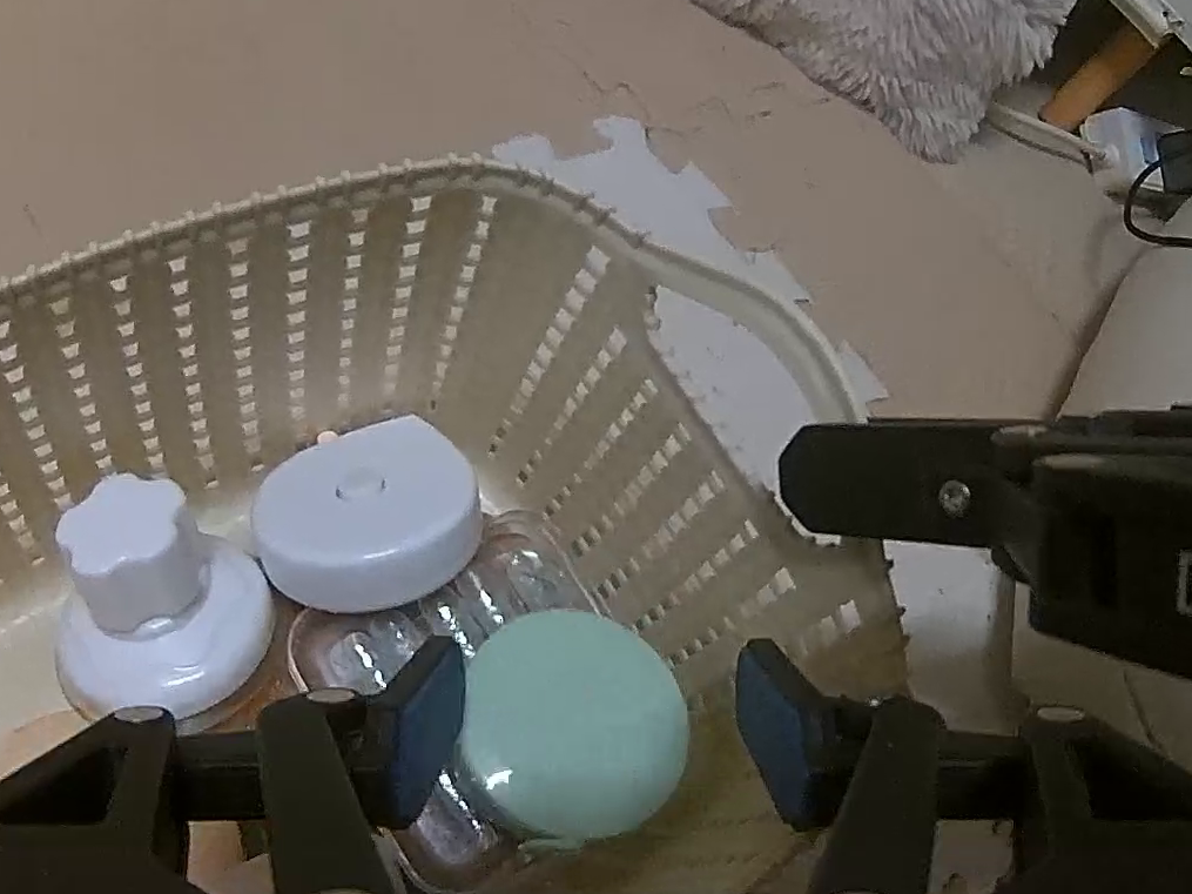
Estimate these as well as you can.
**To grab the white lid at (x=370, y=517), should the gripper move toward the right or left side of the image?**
left

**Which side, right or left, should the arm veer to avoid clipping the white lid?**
right

